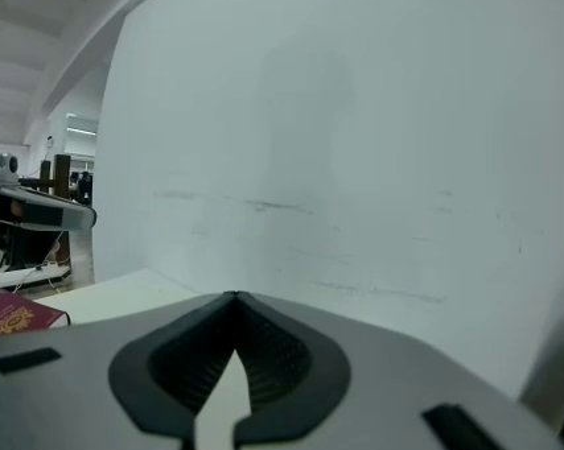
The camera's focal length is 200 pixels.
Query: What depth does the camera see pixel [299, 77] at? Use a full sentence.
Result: The estimated depth of pixel [299, 77] from the camera is 0.399 metres.
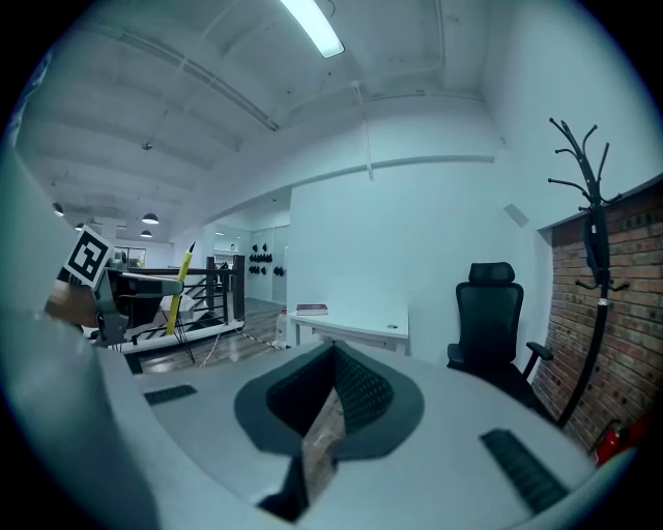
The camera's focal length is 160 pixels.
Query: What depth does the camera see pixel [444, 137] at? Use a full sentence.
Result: The estimated depth of pixel [444, 137] from the camera is 1.087 metres.
